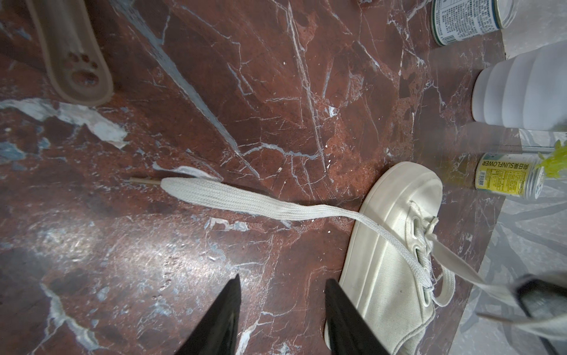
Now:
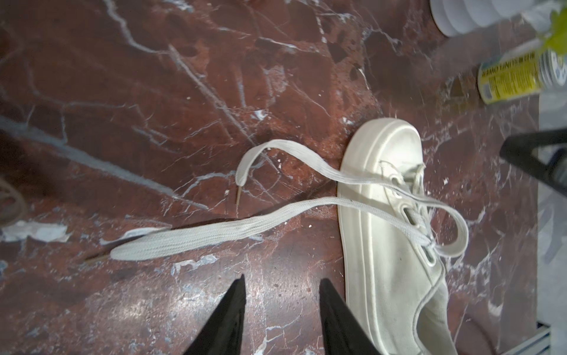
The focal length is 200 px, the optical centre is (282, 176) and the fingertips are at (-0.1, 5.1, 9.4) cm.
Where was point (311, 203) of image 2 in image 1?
[342, 212]
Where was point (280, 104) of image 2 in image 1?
[349, 110]
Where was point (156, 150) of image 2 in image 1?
[238, 98]
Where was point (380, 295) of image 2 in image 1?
[371, 316]
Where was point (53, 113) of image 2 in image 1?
[162, 7]
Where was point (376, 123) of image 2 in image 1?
[416, 166]
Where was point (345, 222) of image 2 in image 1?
[358, 241]
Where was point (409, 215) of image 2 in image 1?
[419, 257]
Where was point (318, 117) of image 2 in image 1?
[371, 138]
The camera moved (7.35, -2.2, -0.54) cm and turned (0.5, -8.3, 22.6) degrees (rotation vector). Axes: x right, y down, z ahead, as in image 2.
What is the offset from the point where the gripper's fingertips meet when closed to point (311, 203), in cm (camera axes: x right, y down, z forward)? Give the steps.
Same point in image 1: (342, 212)
Lens distortion: small
Without the rotation = (342, 212) rotated by (-0.5, 8.3, -22.6) degrees = (385, 183)
Disparity in x = 385 - 311 = 74 px
Pixels from centre = 385 - 282 = 103 px
Depth = (focal length * move right - pixels from centre * move ahead) / disparity = (200 * 7.35 - 103 * (-0.54)) / 74 = (1470 - (-55.62)) / 74 = 1525.62 / 74 = 20.6 cm
Right of the camera ~ 3.0 cm
Down from the camera ~ 2.6 cm
Offset = (right, down, depth) - fingertips = (3.0, 2.6, 20.6) - (-0.1, 5.1, 9.4) = (3.1, -2.5, 11.2) cm
Would closing now pinch that exact spot? no
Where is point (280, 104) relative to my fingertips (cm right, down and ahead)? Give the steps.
Same point in image 1: (349, 110)
Lens distortion: small
Without the rotation = (349, 110) rotated by (-0.5, 8.3, -22.6) degrees = (349, 81)
Disparity in x = 349 - 280 = 69 px
Pixels from centre = 349 - 282 = 67 px
Depth = (focal length * move right - pixels from centre * move ahead) / disparity = (200 * 7.35 - 67 * (-0.54)) / 69 = (1470 - (-36.18)) / 69 = 1506.18 / 69 = 21.8 cm
Right of the camera ~ -0.2 cm
Down from the camera ~ -7.4 cm
Offset = (right, down, depth) - fingertips = (-0.2, -7.4, 21.8) - (-0.1, 5.1, 9.4) = (-0.1, -12.5, 12.4) cm
Would closing now pinch that exact spot? no
